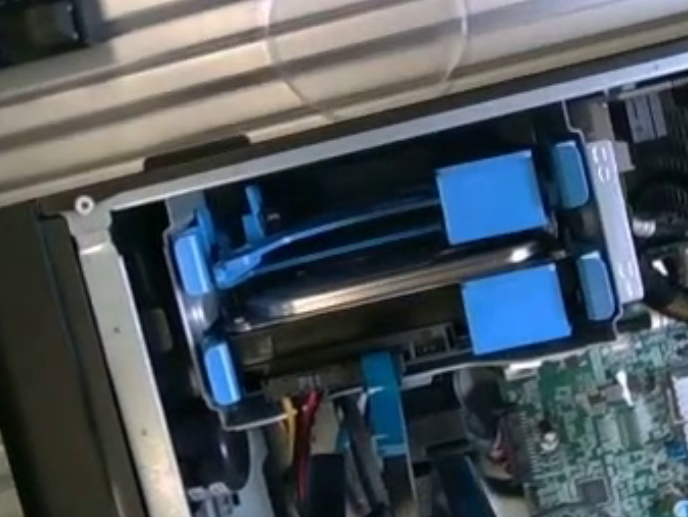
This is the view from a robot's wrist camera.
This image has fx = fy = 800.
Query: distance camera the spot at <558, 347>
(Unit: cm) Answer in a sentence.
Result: The depth is 22.1 cm.
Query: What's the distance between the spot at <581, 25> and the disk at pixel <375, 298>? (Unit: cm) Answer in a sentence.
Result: I get 20.5 cm.
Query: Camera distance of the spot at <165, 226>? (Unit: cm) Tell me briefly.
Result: 23.1 cm from the camera.
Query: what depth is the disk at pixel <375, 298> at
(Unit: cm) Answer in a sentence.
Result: It's 22.7 cm away.
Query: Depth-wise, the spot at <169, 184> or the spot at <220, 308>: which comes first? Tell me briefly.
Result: The spot at <169, 184>, by the look of it.
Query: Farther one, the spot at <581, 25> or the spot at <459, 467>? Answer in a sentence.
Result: The spot at <581, 25> is deeper.
